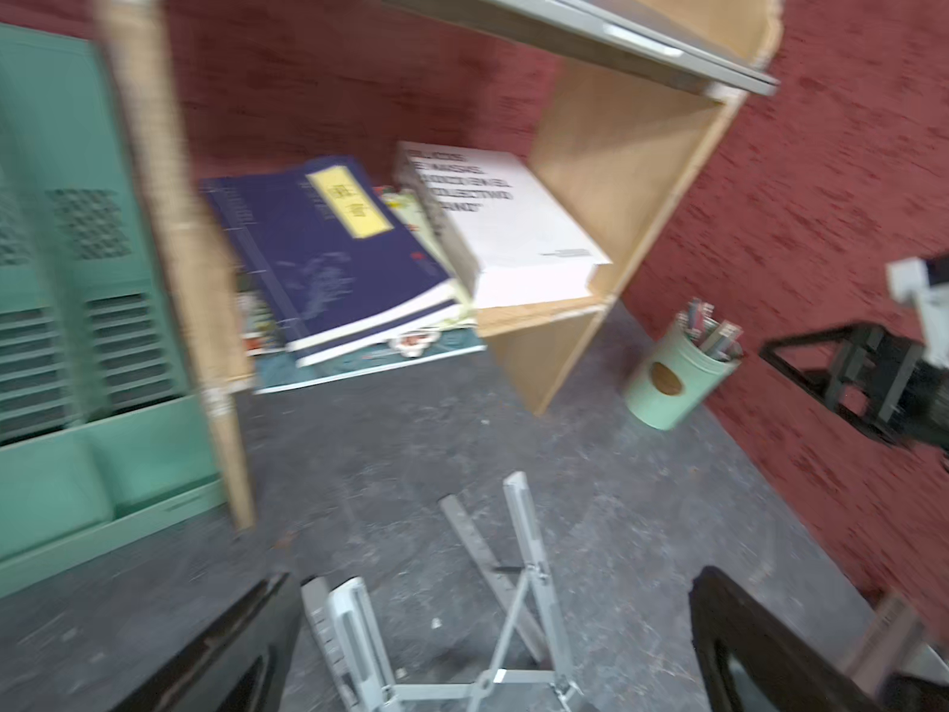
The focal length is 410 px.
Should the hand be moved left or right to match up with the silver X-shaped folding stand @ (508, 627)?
Right

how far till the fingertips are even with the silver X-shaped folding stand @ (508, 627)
Approximately 13.9 cm

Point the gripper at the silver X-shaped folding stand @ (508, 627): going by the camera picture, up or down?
Down

